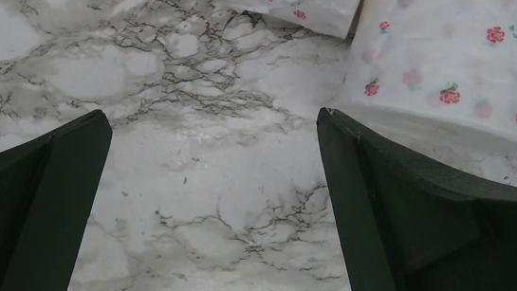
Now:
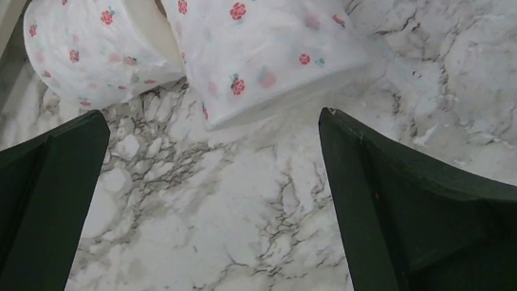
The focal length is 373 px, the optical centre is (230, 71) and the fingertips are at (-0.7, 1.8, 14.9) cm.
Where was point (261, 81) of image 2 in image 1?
[477, 109]
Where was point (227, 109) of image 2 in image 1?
[418, 106]
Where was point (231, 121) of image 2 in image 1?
[403, 117]
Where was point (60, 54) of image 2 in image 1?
out of view
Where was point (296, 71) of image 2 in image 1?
[508, 122]
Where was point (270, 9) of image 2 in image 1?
out of view
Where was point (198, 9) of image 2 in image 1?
[455, 3]
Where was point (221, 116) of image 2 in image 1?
[402, 106]
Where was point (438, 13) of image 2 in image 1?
out of view
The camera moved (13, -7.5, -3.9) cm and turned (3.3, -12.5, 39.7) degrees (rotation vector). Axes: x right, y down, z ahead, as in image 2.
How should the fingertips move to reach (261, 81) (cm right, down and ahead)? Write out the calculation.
Match in image 1: (477, 109)
Lens distortion: small
Corrected for the turn = (477, 109) rotated by (-3.3, 12.5, -39.7) degrees = (574, -90)
Parallax in x = 574 - 261 = 313 px
Pixels from centre = 574 - 230 = 344 px
Depth = (focal length * move right - pixels from centre * move ahead) / parallax = (373 * 13 - 344 * (-3.9)) / 313 = (4849 - (-1341.6)) / 313 = 6190.6 / 313 = 19.8 cm
Right of the camera = (x - centre x) * depth / focal length = (261 - 230) * 19.8 / 373 = 1.6 cm
Down from the camera = (y - centre y) * depth / focal length = (81 - 71) * 19.8 / 373 = 0.5 cm
Offset = (right, down, depth) - fingertips = (1.6, 0.5, 19.8) - (-0.7, 1.8, 14.9) = (2.3, -1.3, 4.9) cm
Between the fingers? no
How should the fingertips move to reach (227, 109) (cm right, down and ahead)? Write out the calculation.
Match in image 1: (418, 106)
Lens distortion: small
Corrected for the turn = (418, 106) rotated by (-3.3, 12.5, -39.7) degrees = (509, -44)
Parallax in x = 509 - 227 = 282 px
Pixels from centre = 509 - 230 = 279 px
Depth = (focal length * move right - pixels from centre * move ahead) / parallax = (373 * 13 - 279 * (-3.9)) / 282 = (4849 - (-1088.1)) / 282 = 5937.1 / 282 = 21.1 cm
Right of the camera = (x - centre x) * depth / focal length = (227 - 230) * 21.1 / 373 = -0.2 cm
Down from the camera = (y - centre y) * depth / focal length = (109 - 71) * 21.1 / 373 = 2.1 cm
Offset = (right, down, depth) - fingertips = (-0.2, 2.1, 21.1) - (-0.7, 1.8, 14.9) = (0.5, 0.3, 6.2) cm
Between the fingers? no
